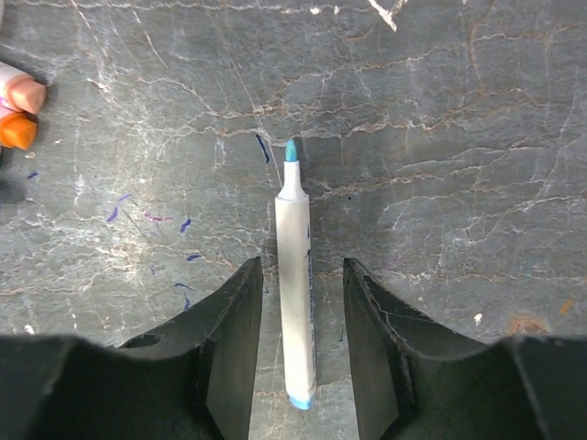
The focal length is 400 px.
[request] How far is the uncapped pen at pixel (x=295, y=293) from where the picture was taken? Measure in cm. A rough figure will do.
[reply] 16 centimeters
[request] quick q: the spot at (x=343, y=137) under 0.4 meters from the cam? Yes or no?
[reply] yes
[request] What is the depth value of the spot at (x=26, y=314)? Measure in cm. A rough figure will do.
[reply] 17 centimeters
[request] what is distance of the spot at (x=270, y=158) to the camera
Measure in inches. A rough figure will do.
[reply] 6 inches
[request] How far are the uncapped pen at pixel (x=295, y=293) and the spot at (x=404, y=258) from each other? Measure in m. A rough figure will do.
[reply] 0.05 meters
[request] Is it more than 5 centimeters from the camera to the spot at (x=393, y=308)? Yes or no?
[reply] yes
